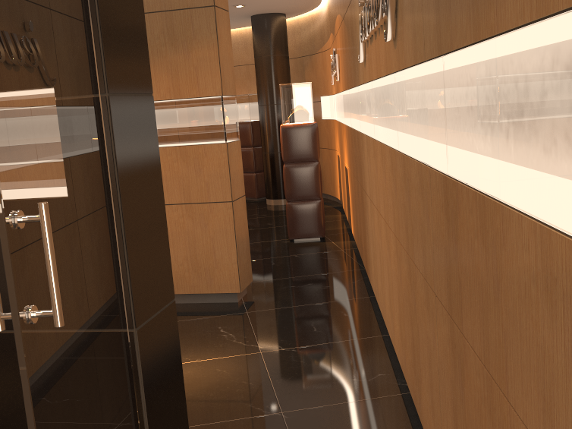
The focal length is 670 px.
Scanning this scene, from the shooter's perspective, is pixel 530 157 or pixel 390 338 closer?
pixel 530 157

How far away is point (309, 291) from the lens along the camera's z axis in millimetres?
6310

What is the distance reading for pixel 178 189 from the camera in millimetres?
6015

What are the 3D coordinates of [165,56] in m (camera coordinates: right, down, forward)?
(-1.04, -1.36, 5.83)

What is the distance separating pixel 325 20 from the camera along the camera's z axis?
1112 cm

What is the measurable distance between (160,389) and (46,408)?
1010mm

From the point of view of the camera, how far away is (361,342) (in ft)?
16.0

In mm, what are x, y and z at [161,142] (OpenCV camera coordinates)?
(-1094, -636, 5977)

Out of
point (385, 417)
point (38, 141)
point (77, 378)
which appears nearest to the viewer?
point (38, 141)

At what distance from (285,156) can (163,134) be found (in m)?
2.71

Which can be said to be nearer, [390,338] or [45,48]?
[45,48]

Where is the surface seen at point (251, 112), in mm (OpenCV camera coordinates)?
(-643, -1901, 12599)

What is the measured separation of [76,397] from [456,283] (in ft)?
4.12

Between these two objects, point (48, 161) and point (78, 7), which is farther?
point (78, 7)

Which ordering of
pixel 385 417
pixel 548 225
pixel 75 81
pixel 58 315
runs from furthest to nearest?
pixel 385 417 > pixel 75 81 > pixel 58 315 > pixel 548 225

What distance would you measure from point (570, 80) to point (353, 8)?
4748 mm

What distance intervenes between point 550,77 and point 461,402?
1.39 m

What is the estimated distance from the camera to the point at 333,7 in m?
9.04

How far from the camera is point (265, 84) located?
11.7 meters

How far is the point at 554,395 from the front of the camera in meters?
1.36

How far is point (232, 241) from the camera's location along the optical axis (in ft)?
19.7

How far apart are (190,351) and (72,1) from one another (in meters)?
3.25

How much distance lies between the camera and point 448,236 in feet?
7.65
